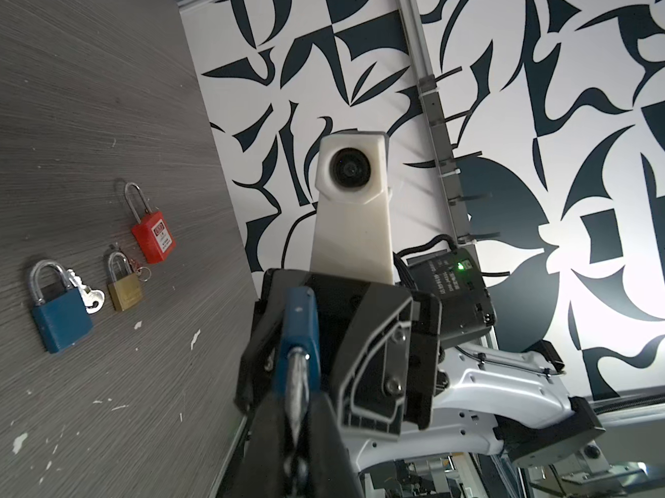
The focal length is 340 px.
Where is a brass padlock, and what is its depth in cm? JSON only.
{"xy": [123, 286], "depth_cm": 33.2}
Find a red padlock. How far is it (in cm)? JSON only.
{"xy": [153, 236], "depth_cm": 38.1}
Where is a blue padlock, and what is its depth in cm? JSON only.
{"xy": [62, 320], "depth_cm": 25.4}
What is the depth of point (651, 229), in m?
0.661
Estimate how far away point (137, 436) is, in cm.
31.3
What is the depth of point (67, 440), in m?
0.249
